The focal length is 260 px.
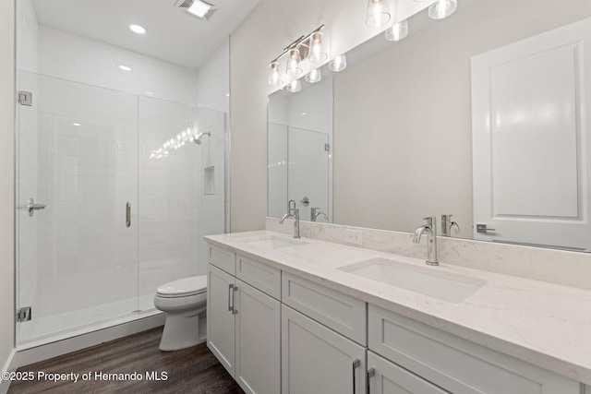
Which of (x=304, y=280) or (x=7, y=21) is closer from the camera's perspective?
(x=304, y=280)

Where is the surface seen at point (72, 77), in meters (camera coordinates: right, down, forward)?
(-2.18, -1.16, 2.59)

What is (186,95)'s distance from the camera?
335 cm

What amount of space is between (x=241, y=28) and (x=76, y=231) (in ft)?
8.10

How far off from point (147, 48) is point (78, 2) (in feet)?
2.26

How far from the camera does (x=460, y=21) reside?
1.10 m

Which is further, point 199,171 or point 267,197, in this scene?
point 199,171

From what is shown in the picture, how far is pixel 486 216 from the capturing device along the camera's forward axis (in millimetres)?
1028

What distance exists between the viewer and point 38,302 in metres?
2.24

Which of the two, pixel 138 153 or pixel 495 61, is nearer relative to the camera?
pixel 495 61

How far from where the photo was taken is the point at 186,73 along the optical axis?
3.33 meters

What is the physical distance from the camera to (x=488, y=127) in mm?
1014

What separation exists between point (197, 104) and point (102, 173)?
1385mm

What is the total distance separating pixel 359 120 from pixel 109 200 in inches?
98.7

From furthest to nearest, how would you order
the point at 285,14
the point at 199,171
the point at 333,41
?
the point at 199,171 → the point at 285,14 → the point at 333,41

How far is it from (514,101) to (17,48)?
2923 mm

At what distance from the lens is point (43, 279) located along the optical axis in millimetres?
2311

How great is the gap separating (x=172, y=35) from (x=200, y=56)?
437 millimetres

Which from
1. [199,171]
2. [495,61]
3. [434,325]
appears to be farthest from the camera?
[199,171]

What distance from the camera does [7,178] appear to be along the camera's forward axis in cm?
163

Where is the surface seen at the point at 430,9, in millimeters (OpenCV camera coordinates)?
(596, -826, 1167)

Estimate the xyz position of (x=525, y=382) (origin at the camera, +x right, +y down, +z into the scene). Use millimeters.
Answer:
(453, 365, 521)

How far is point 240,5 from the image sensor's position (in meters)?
2.35
